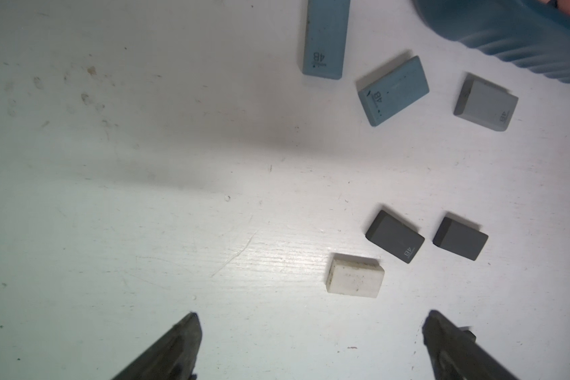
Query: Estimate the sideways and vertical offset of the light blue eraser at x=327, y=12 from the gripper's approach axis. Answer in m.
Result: 0.01 to the right, then 0.12 up
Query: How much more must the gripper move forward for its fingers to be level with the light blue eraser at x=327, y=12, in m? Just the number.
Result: 0.10
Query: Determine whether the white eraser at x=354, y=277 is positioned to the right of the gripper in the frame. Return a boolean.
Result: true
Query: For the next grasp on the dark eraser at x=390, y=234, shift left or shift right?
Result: right
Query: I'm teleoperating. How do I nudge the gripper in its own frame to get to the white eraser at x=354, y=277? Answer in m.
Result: 0.03 to the right, then 0.05 down, then 0.07 forward
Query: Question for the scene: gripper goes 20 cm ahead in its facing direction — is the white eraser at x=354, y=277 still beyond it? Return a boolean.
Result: false
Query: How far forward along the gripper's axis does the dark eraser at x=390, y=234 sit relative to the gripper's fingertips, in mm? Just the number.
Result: 85
